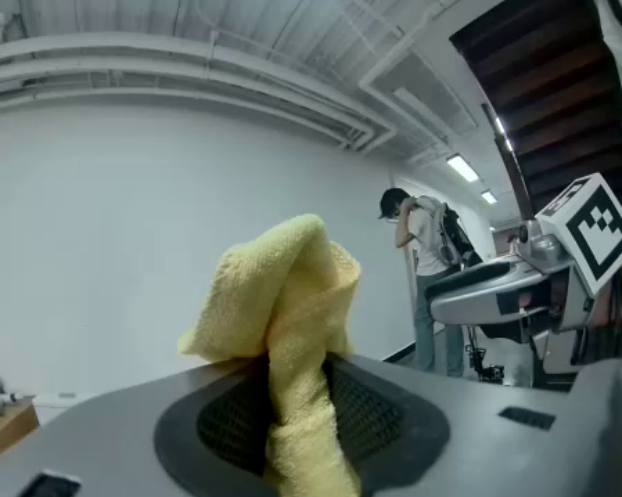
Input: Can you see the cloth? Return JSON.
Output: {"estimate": true}
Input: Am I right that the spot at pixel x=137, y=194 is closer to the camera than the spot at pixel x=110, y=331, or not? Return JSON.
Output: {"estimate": false}
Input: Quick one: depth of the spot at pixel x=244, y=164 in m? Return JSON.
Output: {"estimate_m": 1.46}
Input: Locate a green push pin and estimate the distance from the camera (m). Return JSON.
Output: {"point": null, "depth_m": null}
